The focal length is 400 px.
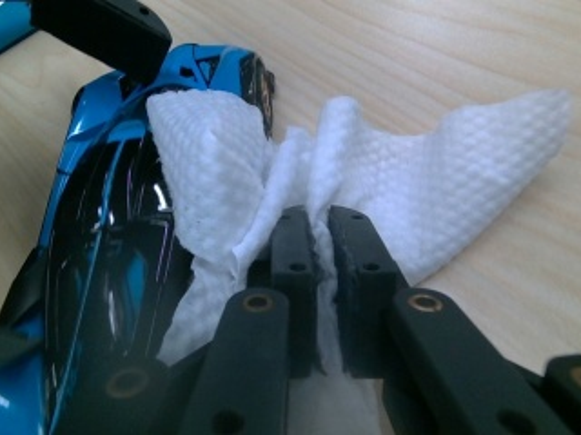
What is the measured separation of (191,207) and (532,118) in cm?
8.3

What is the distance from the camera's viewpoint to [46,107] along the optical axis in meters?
0.17

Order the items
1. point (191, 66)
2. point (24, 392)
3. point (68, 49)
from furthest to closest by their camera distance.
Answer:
point (68, 49) → point (191, 66) → point (24, 392)

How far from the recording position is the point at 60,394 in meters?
0.08

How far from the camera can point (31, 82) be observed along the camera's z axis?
0.609ft

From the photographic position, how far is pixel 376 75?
0.15 metres

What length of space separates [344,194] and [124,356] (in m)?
0.06

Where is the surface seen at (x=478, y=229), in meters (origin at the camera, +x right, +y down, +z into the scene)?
(0.046, 0.003, 0.097)

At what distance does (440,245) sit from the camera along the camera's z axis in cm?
9.5

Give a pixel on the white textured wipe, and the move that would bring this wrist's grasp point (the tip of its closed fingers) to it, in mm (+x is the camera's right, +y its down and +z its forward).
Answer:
[371,173], offset (16, -21, -5)

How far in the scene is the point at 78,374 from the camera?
80 mm

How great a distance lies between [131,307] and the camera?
83 millimetres

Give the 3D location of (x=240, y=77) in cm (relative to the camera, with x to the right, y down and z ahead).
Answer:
(-1.6, -4.5, 12.4)

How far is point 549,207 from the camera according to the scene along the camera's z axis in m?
0.11

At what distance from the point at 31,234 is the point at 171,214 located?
9.2 cm

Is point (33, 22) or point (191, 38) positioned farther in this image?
point (191, 38)

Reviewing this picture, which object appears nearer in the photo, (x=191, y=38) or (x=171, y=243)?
(x=171, y=243)

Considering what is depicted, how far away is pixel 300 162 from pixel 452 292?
0.05m
